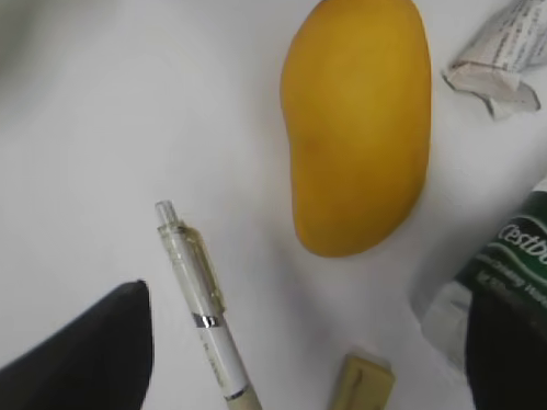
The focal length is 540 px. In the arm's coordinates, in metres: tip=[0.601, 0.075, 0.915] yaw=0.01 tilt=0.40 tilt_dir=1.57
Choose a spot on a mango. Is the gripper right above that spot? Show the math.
Mango: at (356, 70)
Going straight down, the gripper lands at: (299, 252)
Offset right in the image: about 0.021 m
Offset up in the image: about 0.075 m
Image right, in the arm's axes = (cos(yaw), sin(yaw)) = (cos(0.01), sin(0.01)) = (1.000, 0.010)
Image up, in the arm's axes = (-sin(yaw), cos(yaw)) = (-0.010, 1.000)
Move = offset right * image right + offset up * image up = 0.021 * (1.000, 0.010) + 0.075 * (-0.010, 1.000) = (0.020, 0.075) m
New position = tip + move = (0.601, 0.075) + (0.020, 0.075) = (0.621, 0.150) m
Distance to move = sqrt(0.020^2 + 0.075^2) = 0.078 m
Lined up (within 0.02 m)? 0.078 >= 0.02, so no
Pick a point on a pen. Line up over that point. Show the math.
Pen: at (183, 245)
Going straight down, the gripper lands at: (299, 252)
Offset right in the image: about -0.053 m
Offset up in the image: about 0.005 m
Image right, in the arm's axes = (cos(yaw), sin(yaw)) = (cos(0.01), sin(0.01)) = (1.000, 0.010)
Image up, in the arm's axes = (-sin(yaw), cos(yaw)) = (-0.010, 1.000)
Move = offset right * image right + offset up * image up = -0.053 * (1.000, 0.010) + 0.005 * (-0.010, 1.000) = (-0.053, 0.004) m
New position = tip + move = (0.601, 0.075) + (-0.053, 0.004) = (0.548, 0.079) m
Distance to move = sqrt((-0.053)^2 + 0.004^2) = 0.053 m
Already lined up (within 0.02 m)? 0.053 >= 0.02, so no
